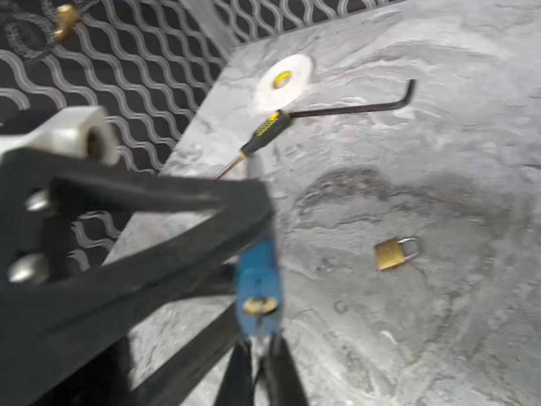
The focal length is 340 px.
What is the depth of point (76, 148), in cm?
15.3
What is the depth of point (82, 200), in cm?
10.4
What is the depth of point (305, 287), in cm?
35.9
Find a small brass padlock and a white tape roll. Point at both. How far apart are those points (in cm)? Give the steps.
Small brass padlock: pixel (388, 251), depth ≈ 31.9 cm
White tape roll: pixel (285, 80), depth ≈ 59.7 cm
Offset across the image ≈ 23.3 cm
Depth offset = 59.7 − 31.9 = 27.8 cm
Total distance = √(offset across the image² + depth offset²) = √(23.3² + 27.8²) = 36.3 cm
